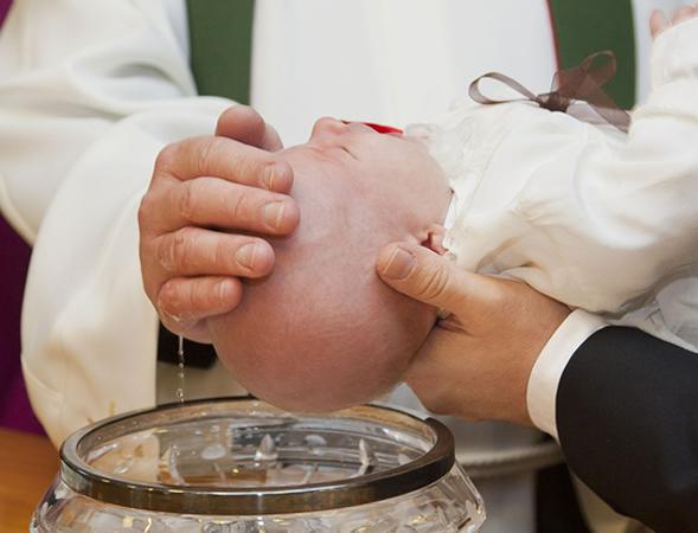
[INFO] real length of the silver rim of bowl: 7.0 inches.
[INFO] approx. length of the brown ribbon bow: 3.7 inches.
